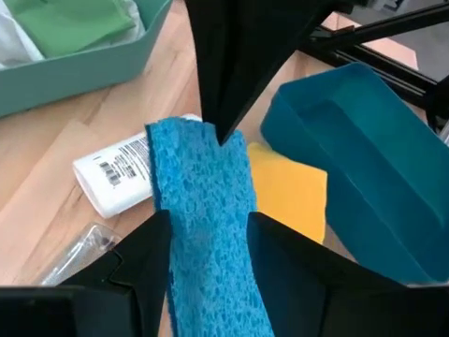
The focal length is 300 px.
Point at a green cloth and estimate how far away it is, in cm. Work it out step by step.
Pixel: (65, 24)
Opposite edges: (23, 29), (129, 29)
Size in the image = 129 − 23 = 106 px
Physical size ≈ 10.9 cm
Depth = focal length × physical size ÷ size in the image = 300 × 10.9 ÷ 106 = 30.8 cm
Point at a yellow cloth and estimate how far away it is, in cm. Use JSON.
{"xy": [289, 183], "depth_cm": 31.6}
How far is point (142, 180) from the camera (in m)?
0.287
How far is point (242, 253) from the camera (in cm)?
12.9
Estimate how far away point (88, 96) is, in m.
0.361
